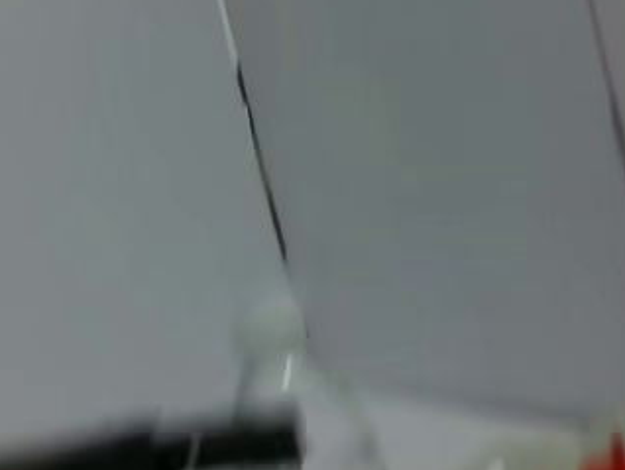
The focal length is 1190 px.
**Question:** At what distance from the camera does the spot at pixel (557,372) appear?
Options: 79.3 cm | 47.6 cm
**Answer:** 79.3 cm

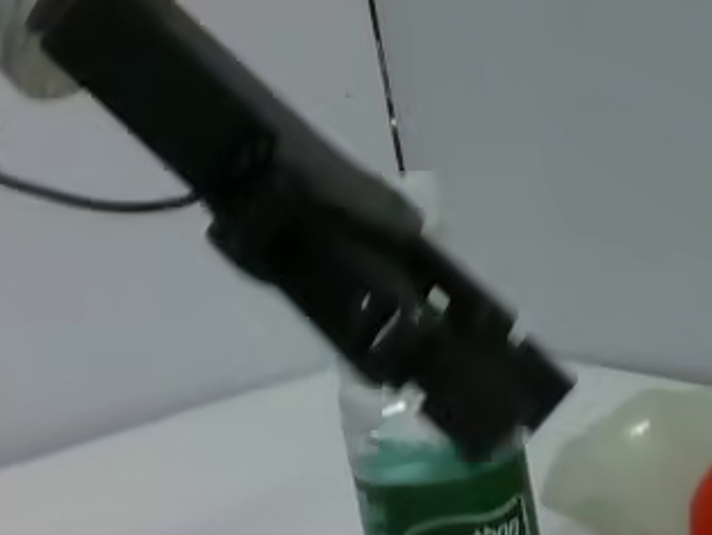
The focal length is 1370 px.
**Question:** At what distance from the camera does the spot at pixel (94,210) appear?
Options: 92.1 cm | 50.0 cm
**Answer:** 92.1 cm

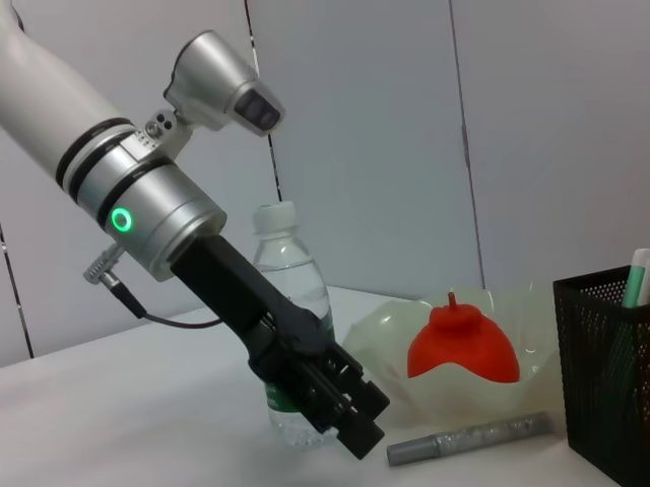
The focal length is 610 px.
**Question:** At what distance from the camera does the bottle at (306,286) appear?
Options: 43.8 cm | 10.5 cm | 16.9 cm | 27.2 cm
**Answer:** 43.8 cm

